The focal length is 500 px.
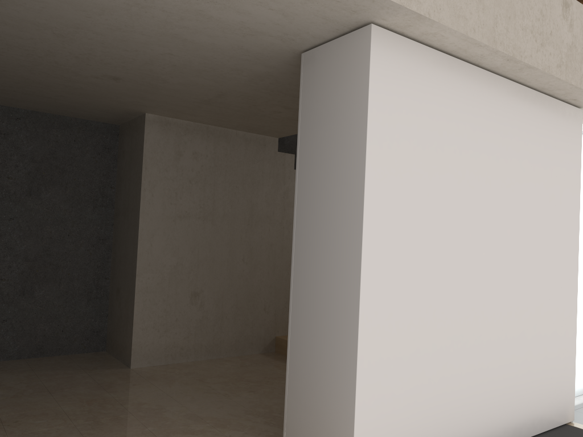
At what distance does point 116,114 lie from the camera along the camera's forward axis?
5.08m

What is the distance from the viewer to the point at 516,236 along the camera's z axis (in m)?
3.47

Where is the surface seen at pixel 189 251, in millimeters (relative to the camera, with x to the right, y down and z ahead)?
(-1057, 346, 5251)

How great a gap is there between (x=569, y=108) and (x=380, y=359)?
8.65 feet

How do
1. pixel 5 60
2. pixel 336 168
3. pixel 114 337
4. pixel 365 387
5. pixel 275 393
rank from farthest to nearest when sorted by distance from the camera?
1. pixel 114 337
2. pixel 275 393
3. pixel 5 60
4. pixel 336 168
5. pixel 365 387

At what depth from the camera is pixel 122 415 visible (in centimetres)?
365

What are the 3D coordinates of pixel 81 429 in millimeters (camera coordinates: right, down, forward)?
(-1399, 1407, 3358)

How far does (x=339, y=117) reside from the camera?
2795 mm

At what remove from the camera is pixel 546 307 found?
3710 millimetres

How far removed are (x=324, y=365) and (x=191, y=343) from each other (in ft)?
9.26

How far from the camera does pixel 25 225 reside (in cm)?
506

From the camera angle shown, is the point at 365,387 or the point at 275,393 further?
the point at 275,393

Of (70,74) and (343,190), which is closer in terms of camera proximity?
(343,190)

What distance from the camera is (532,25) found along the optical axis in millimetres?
3175

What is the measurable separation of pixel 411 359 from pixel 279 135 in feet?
11.5

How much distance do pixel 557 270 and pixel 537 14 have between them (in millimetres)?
1850

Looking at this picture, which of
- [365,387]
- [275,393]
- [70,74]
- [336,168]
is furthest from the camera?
[275,393]

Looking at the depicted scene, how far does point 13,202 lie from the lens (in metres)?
5.00

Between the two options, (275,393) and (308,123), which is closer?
(308,123)

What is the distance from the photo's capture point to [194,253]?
5282 millimetres

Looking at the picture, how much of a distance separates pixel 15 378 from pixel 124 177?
2160 mm

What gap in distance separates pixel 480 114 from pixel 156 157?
3137 millimetres

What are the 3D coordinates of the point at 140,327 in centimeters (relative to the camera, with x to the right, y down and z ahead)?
(-148, 107, 494)
